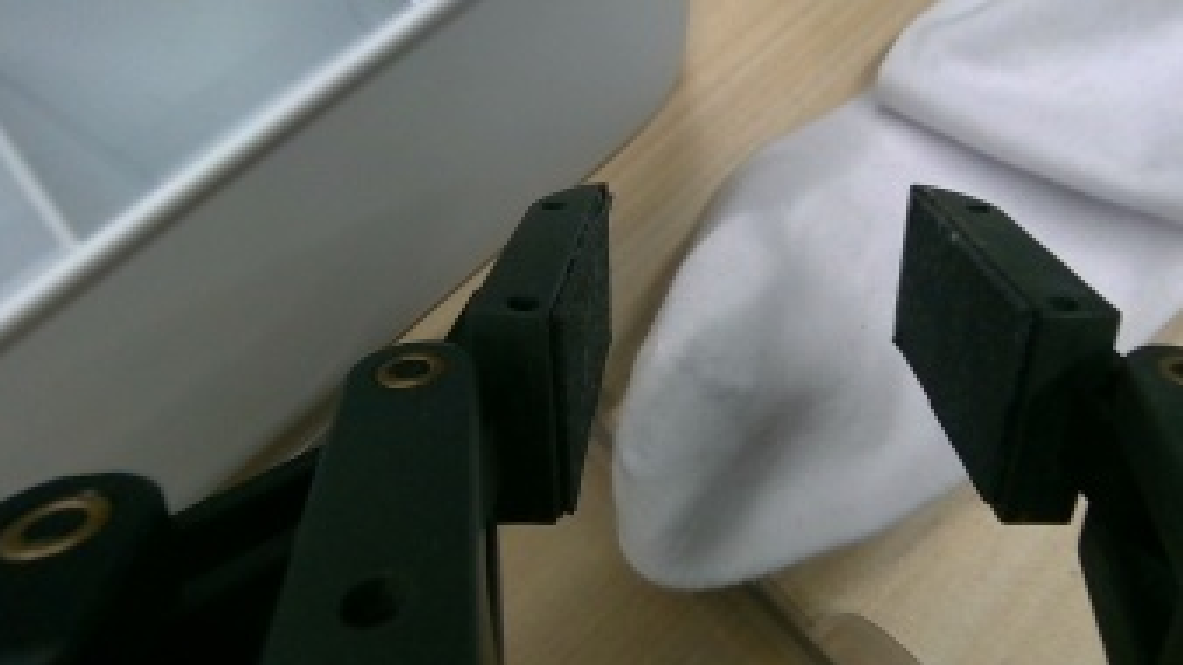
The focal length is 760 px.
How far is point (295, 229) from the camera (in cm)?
10.9
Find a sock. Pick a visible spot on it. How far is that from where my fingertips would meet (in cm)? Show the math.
Where the fingertips would meet: pixel (774, 262), depth ~ 11.2 cm
Sock: pixel (1167, 85), depth ~ 17.2 cm
Ahead = object depth - fingertip depth = 17.2 - 11.2 = 6.0 cm
Right of the fingertips ~ 9.5 cm
Down from the fingertips ~ -3.9 cm
Distance = sqrt(ahead**2 + right**2 + down**2) = sqrt(6.0**2 + 9.5**2 + (-3.9)**2) = 11.9 cm
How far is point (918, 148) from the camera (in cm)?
17.5
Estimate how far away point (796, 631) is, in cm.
13.7
